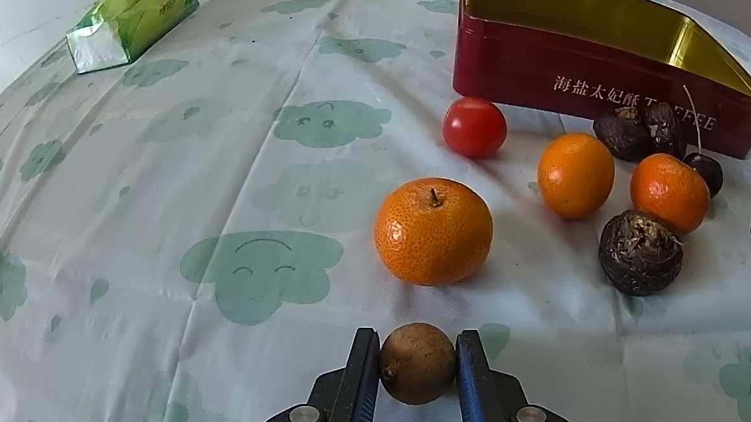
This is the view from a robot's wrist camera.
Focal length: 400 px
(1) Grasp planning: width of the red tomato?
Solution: 0.031 meters.
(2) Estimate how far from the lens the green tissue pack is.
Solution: 0.252 meters.
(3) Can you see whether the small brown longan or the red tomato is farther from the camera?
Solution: The red tomato.
